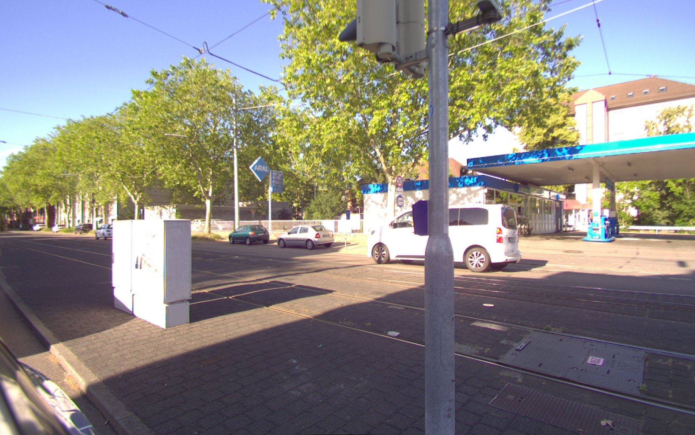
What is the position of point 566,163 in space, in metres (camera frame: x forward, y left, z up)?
(21.41, -13.28, 3.05)

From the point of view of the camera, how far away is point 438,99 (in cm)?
195

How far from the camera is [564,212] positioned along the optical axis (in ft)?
136

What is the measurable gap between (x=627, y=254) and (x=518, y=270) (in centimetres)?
794

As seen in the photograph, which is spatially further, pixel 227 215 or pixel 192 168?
pixel 227 215

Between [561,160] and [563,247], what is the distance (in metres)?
5.37

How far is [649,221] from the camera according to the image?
42437 mm

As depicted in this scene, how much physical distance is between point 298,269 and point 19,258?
44.7ft

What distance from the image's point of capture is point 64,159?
161ft

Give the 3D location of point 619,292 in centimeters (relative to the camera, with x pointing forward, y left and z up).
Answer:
(676, -520, -138)

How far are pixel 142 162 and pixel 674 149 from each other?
43.6 meters

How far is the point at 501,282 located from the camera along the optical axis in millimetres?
9552

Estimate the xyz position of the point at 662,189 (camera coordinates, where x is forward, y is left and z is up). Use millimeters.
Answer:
(42679, -37856, 3088)

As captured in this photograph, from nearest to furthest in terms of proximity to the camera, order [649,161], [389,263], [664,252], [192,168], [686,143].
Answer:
[389,263] → [664,252] → [686,143] → [649,161] → [192,168]

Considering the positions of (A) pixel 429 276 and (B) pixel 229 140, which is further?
(B) pixel 229 140

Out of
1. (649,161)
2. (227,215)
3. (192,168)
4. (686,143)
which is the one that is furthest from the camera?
(227,215)

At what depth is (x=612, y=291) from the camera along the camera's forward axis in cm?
685

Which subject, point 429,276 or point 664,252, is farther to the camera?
point 664,252

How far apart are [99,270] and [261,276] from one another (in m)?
5.48

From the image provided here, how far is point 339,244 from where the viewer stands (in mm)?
24319

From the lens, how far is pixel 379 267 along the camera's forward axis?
36.0ft

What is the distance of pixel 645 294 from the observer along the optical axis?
6.55 m

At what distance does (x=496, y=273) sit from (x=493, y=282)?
67.9 inches
